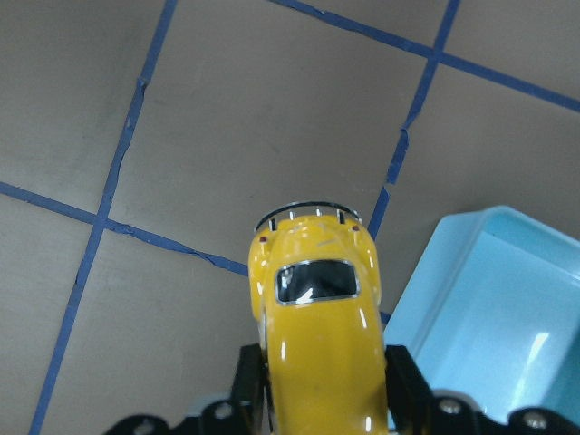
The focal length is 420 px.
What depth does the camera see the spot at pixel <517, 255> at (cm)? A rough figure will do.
38 centimeters.
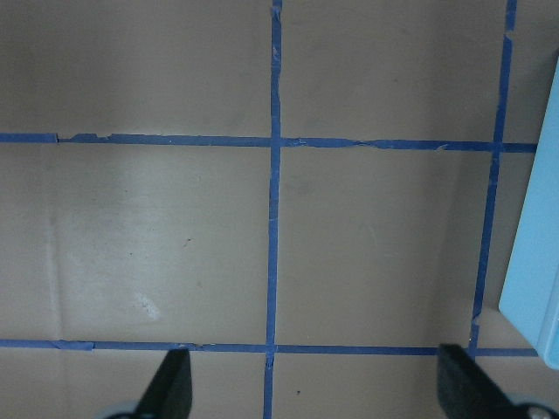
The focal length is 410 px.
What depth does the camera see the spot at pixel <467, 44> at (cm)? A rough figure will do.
41 centimeters.
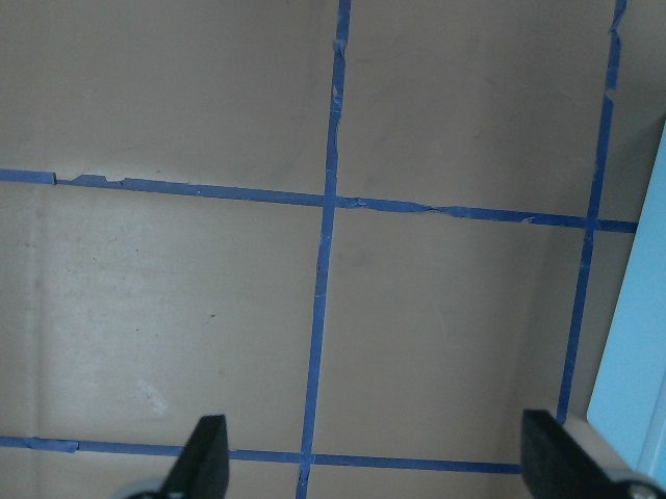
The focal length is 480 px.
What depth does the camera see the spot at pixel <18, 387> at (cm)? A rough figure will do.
43 centimeters.
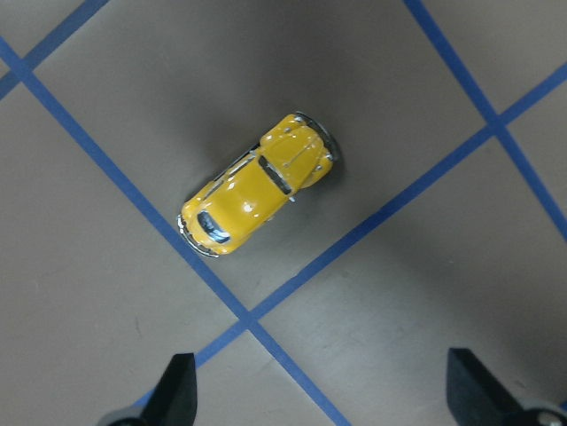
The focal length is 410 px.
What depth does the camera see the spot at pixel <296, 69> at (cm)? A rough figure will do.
29 centimeters.
